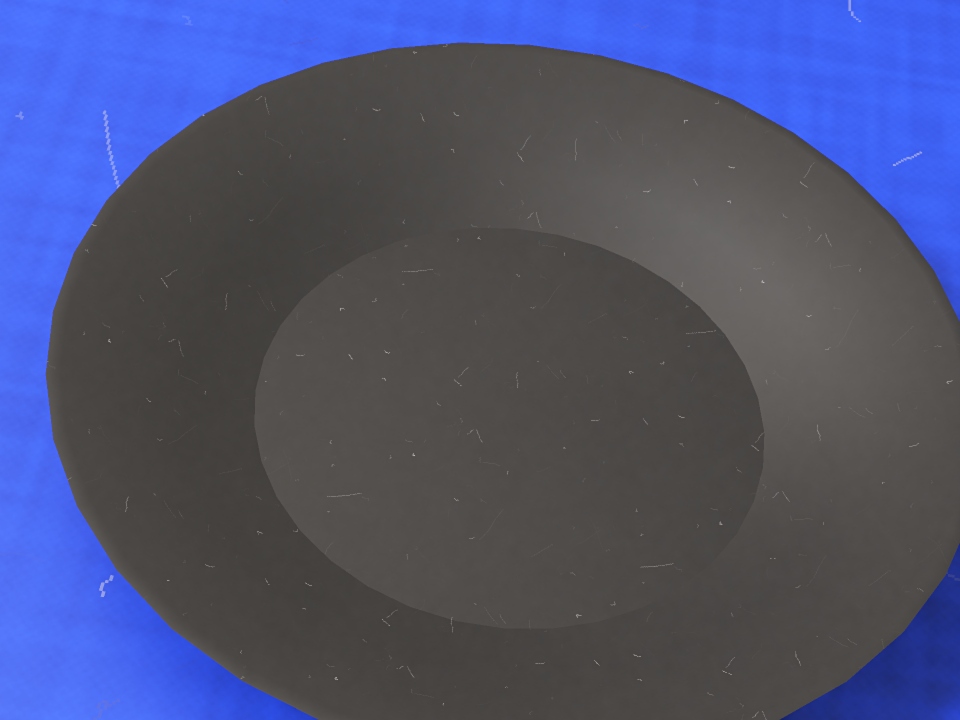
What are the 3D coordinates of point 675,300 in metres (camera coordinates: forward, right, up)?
(0.463, 0.045, 0.014)

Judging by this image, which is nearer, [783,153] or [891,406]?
[891,406]

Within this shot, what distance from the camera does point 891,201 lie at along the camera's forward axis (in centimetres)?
49.6

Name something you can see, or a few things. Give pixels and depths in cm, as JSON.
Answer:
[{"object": "plate", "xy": [510, 395], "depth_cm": 44.0}]

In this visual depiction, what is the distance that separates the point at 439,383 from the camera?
0.44 m

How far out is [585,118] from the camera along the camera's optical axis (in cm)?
48.1

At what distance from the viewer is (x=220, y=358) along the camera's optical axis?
1.427 ft

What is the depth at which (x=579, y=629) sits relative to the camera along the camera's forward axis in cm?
40.1

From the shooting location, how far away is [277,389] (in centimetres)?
43.5

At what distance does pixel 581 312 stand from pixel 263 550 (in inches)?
3.94

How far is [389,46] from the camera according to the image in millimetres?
518

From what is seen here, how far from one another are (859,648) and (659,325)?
4.11 inches

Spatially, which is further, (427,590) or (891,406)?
(891,406)

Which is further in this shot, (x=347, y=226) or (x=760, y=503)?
(x=347, y=226)

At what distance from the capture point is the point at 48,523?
41.2 centimetres

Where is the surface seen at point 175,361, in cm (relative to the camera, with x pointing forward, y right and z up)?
(42.8, -6.5, 0.0)

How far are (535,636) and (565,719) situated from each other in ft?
0.10

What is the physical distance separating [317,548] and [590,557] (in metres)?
0.06
